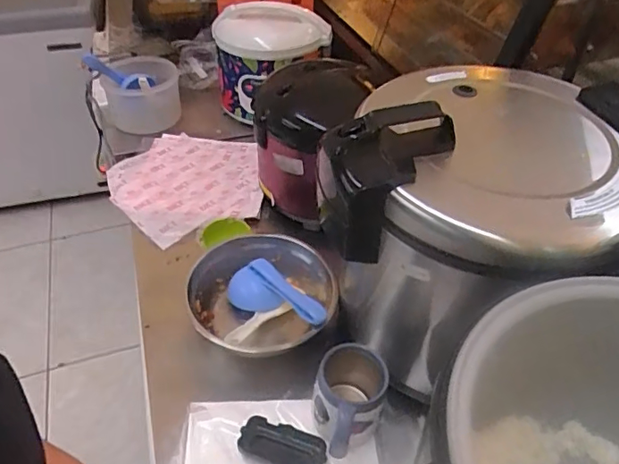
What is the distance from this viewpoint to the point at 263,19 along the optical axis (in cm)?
124.4

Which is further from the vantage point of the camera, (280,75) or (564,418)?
(280,75)

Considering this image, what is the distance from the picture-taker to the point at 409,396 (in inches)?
30.55

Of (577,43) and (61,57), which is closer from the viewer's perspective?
(577,43)

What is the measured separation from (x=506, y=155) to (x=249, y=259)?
1.502ft

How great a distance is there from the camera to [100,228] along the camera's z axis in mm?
2315

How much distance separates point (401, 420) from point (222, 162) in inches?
27.48

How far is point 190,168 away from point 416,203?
2.425 feet

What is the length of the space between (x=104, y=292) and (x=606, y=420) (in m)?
1.72

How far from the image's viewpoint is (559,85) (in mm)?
741

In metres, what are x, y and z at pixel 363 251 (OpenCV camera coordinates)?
(0.063, 0.023, 0.633)

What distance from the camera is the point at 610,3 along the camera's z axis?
0.93 metres

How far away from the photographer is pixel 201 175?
1.18 meters

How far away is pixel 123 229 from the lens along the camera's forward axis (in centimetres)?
229.8

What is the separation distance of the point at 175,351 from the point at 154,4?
1.49 meters

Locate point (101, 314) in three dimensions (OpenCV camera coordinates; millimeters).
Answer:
(-754, 295, 1943)

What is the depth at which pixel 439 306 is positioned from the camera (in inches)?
25.50

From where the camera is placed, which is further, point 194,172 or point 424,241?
point 194,172

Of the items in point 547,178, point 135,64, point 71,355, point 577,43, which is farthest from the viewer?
point 71,355

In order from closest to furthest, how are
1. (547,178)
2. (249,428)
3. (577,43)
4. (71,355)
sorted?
(249,428) → (547,178) → (577,43) → (71,355)

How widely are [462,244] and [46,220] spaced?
229.1 cm

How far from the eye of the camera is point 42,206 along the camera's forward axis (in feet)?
7.93

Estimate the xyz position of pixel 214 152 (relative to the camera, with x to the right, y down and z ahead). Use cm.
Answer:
(-22.5, -18.9, 124.7)
